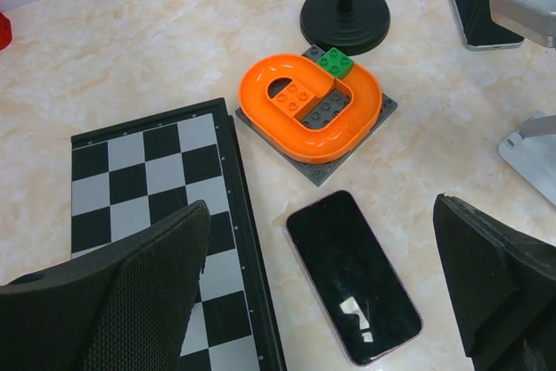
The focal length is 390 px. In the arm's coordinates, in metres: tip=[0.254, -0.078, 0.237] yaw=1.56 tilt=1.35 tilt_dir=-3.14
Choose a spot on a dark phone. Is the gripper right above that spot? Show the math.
Dark phone: at (365, 300)
Spot straight below the gripper: (341, 291)
Gap right in the image ≈ 0.022 m
Gap up in the image ≈ -0.007 m
Image right, in the arm's axes = (cos(yaw), sin(yaw)) = (cos(1.56), sin(1.56)) = (0.011, 1.000)
Image up, in the arm's axes = (-sin(yaw), cos(yaw)) = (-1.000, 0.011)
Move = gap right × image right + gap up × image up = 0.022 × (0.011, 1.000) + (-0.007) × (-1.000, 0.011) = (0.007, 0.022) m
New position = tip + move = (0.254, -0.078) + (0.007, 0.022) = (0.261, -0.056) m
Length of the move = √(0.007² + 0.022²) = 0.023 m
Lined up (within 0.02 m)? 0.023 ≥ 0.02, so no
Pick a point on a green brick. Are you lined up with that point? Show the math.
Green brick: at (334, 62)
Spot straight below the gripper: (341, 291)
Gap right in the image ≈ -0.003 m
Gap up in the image ≈ 0.235 m
Image right, in the arm's axes = (cos(yaw), sin(yaw)) = (cos(1.56), sin(1.56)) = (0.011, 1.000)
Image up, in the arm's axes = (-sin(yaw), cos(yaw)) = (-1.000, 0.011)
Move = gap right × image right + gap up × image up = -0.003 × (0.011, 1.000) + 0.235 × (-1.000, 0.011) = (-0.235, 0.000) m
New position = tip + move = (0.254, -0.078) + (-0.235, 0.000) = (0.019, -0.078) m
Length of the move = √((-0.235)² + 0.000²) = 0.235 m
Lined up (within 0.02 m)? 0.235 ≥ 0.02, so no
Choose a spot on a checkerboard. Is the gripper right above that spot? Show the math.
Checkerboard: at (158, 161)
Spot straight below the gripper: (341, 291)
Gap right in the image ≈ -0.173 m
Gap up in the image ≈ 0.115 m
Image right, in the arm's axes = (cos(yaw), sin(yaw)) = (cos(1.56), sin(1.56)) = (0.011, 1.000)
Image up, in the arm's axes = (-sin(yaw), cos(yaw)) = (-1.000, 0.011)
Move = gap right × image right + gap up × image up = -0.173 × (0.011, 1.000) + 0.115 × (-1.000, 0.011) = (-0.117, -0.172) m
New position = tip + move = (0.254, -0.078) + (-0.117, -0.172) = (0.137, -0.250) m
Length of the move = √((-0.117)² + (-0.172)²) = 0.208 m
Lined up (within 0.02 m)? 0.208 ≥ 0.02, so no
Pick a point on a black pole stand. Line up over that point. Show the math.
Black pole stand: at (344, 19)
Spot straight below the gripper: (341, 291)
Gap right in the image ≈ 0.010 m
Gap up in the image ≈ 0.311 m
Image right, in the arm's axes = (cos(yaw), sin(yaw)) = (cos(1.56), sin(1.56)) = (0.011, 1.000)
Image up, in the arm's axes = (-sin(yaw), cos(yaw)) = (-1.000, 0.011)
Move = gap right × image right + gap up × image up = 0.010 × (0.011, 1.000) + 0.311 × (-1.000, 0.011) = (-0.311, 0.013) m
New position = tip + move = (0.254, -0.078) + (-0.311, 0.013) = (-0.057, -0.065) m
Length of the move = √((-0.311)² + 0.013²) = 0.311 m
Lined up to begin with (within 0.02 m)? 0.311 ≥ 0.02, so no
